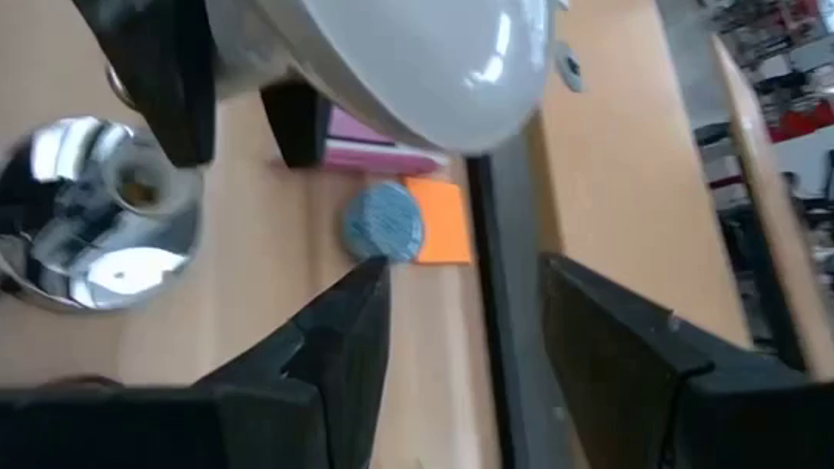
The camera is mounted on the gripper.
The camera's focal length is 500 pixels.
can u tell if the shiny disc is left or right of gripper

Looks like left.

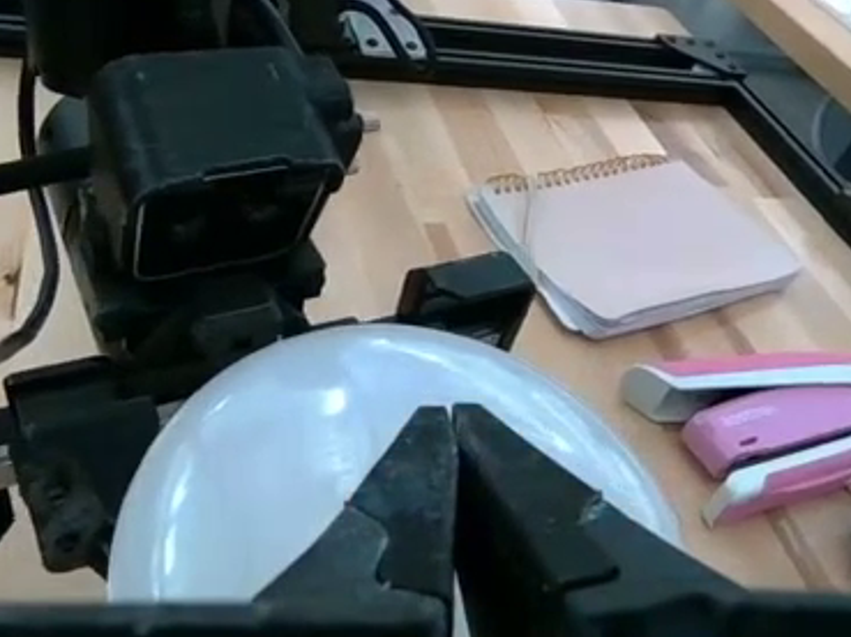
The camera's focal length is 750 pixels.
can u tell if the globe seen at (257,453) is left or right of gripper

Looks like left.

